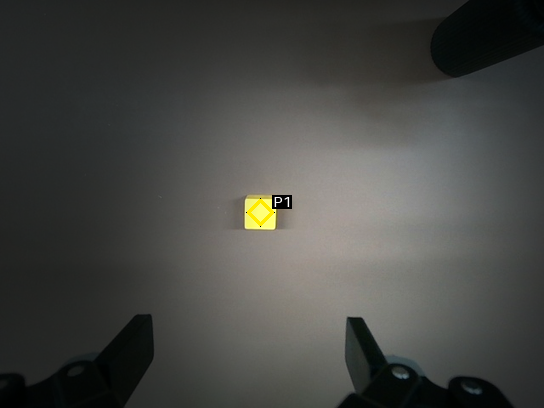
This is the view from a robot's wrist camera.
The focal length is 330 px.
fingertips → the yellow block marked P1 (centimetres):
35.9
